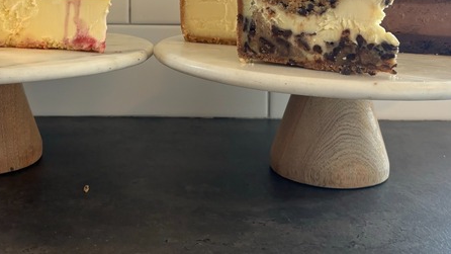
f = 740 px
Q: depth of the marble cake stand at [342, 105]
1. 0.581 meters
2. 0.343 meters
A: 1
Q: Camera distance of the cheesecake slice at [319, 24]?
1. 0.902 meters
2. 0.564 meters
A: 2
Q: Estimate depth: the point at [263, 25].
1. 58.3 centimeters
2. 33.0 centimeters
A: 1
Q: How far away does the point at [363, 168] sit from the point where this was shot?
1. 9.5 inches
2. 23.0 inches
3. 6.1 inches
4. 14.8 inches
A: 2
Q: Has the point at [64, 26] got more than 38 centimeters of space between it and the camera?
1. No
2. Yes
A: 2
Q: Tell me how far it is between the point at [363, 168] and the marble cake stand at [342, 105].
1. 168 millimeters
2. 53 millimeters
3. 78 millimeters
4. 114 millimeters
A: 2
